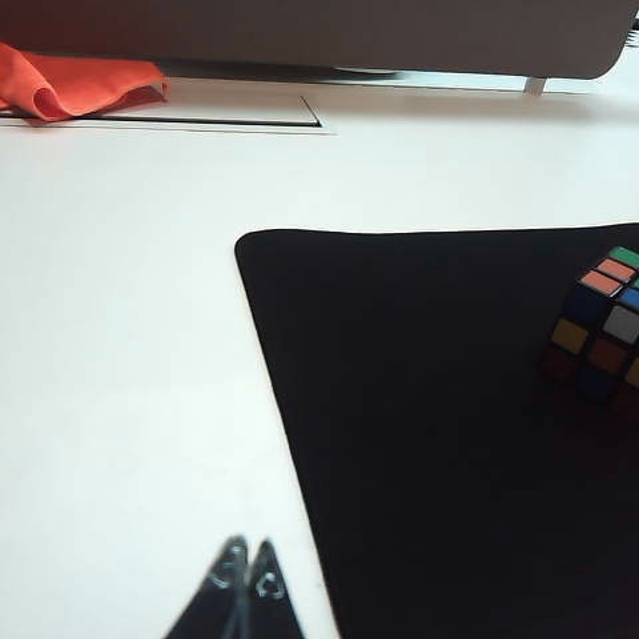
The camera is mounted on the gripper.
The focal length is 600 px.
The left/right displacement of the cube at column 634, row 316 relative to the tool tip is 6 in to the right.
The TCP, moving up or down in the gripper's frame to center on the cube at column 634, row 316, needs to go 2 in down.
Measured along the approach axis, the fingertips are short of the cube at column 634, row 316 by 7 in.
